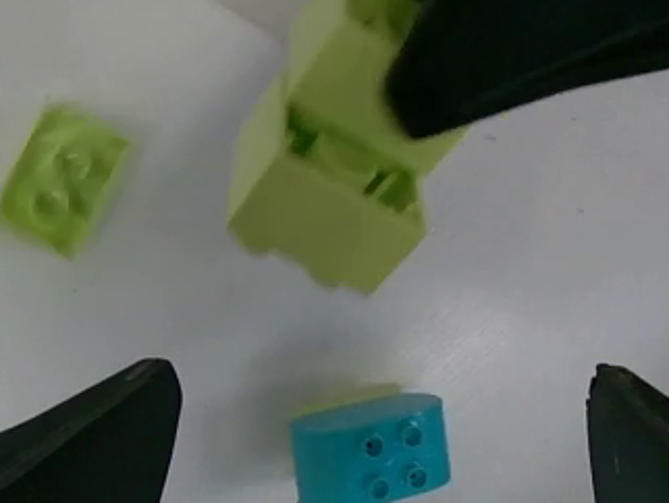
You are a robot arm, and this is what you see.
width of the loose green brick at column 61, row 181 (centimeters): 3
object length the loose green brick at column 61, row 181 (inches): 2
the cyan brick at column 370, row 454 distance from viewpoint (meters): 0.30
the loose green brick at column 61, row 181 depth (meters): 0.29
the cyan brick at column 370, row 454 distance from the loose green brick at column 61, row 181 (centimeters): 15
